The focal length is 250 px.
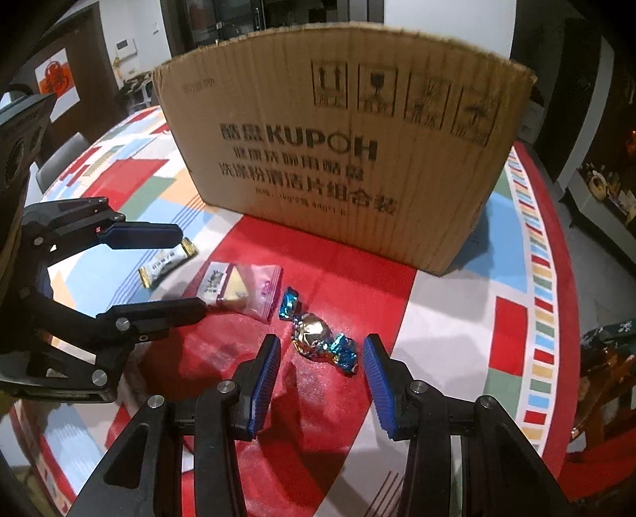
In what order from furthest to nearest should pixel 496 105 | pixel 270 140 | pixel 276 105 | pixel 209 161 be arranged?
1. pixel 209 161
2. pixel 270 140
3. pixel 276 105
4. pixel 496 105

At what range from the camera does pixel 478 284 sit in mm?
164

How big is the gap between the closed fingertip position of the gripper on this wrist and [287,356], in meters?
0.031

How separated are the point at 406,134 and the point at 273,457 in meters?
0.182

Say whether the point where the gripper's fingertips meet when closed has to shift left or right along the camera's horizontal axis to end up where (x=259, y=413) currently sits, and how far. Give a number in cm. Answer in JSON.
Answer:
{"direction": "left", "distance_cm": 2.3}

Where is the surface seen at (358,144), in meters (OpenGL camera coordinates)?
(0.018, 0.064, -0.108)

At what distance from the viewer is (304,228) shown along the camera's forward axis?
0.189 meters

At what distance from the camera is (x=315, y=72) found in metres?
0.082

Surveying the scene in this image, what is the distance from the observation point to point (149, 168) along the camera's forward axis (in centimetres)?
29.9

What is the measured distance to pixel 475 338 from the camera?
0.142 metres

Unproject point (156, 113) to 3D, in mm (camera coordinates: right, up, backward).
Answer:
(-548, 535, -543)

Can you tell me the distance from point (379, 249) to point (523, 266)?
146mm

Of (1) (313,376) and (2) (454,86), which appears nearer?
(2) (454,86)

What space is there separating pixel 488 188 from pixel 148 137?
2.057ft

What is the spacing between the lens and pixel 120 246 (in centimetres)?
11.7

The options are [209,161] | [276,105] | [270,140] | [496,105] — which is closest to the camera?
[496,105]

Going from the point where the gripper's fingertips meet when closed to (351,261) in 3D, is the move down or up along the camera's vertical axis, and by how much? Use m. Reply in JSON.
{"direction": "up", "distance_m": 0.046}

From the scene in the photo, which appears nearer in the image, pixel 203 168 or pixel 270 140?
pixel 270 140

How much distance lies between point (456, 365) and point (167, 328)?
0.168 m

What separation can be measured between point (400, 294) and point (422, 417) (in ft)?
0.358

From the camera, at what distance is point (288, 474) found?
105 mm

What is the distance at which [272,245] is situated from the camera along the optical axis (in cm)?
19.3

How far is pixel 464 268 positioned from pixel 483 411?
0.137 metres

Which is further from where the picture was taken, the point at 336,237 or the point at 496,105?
the point at 336,237

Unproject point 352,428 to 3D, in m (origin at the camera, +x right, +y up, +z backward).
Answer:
(0.017, -0.089, -0.120)

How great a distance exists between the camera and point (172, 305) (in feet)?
0.335

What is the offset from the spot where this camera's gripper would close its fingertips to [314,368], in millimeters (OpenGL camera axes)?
(-5, -20, -11)
